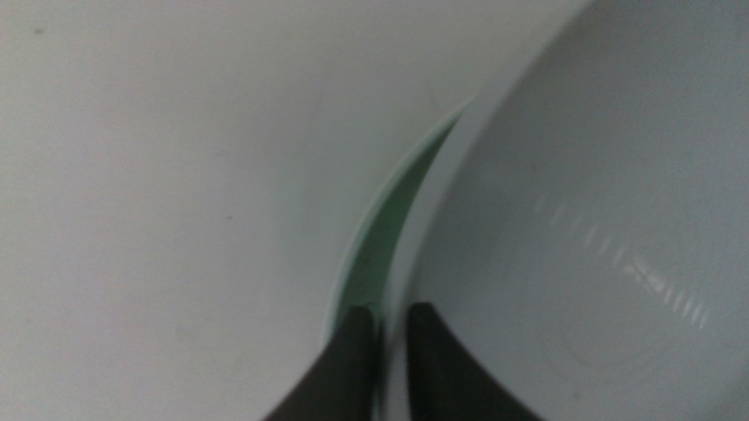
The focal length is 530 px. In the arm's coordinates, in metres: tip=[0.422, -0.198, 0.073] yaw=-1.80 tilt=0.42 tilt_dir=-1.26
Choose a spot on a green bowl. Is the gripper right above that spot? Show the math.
Green bowl: at (380, 228)
Where the gripper would land: (329, 288)
Gap right in the image: about 0.016 m
Gap up in the image: about 0.018 m
Image right, in the arm's axes = (cos(yaw), sin(yaw)) = (cos(-1.80), sin(-1.80)) = (-0.227, -0.974)
Image up, in the arm's axes = (-sin(yaw), cos(yaw)) = (0.974, -0.227)
Move = gap right * image right + gap up * image up = 0.016 * (-0.227, -0.974) + 0.018 * (0.974, -0.227) = (0.014, -0.020) m
Target = tip + move = (0.422, -0.198) + (0.014, -0.020) = (0.436, -0.218) m
Length of the move = sqrt(0.014^2 + (-0.020)^2) = 0.024 m
Lined up (within 0.02 m)? 0.024 >= 0.02, so no
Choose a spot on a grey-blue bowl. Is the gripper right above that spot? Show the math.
Grey-blue bowl: at (585, 234)
Where the gripper would land: (329, 288)
Gap right in the image: about 0.073 m
Gap up in the image: about 0.015 m
Image right, in the arm's axes = (cos(yaw), sin(yaw)) = (cos(-1.80), sin(-1.80)) = (-0.227, -0.974)
Image up, in the arm's axes = (-sin(yaw), cos(yaw)) = (0.974, -0.227)
Move = gap right * image right + gap up * image up = 0.073 * (-0.227, -0.974) + 0.015 * (0.974, -0.227) = (-0.002, -0.075) m
Target = tip + move = (0.422, -0.198) + (-0.002, -0.075) = (0.420, -0.273) m
Length of the move = sqrt((-0.002)^2 + (-0.075)^2) = 0.075 m
Lined up (within 0.02 m)? 0.075 >= 0.02, so no
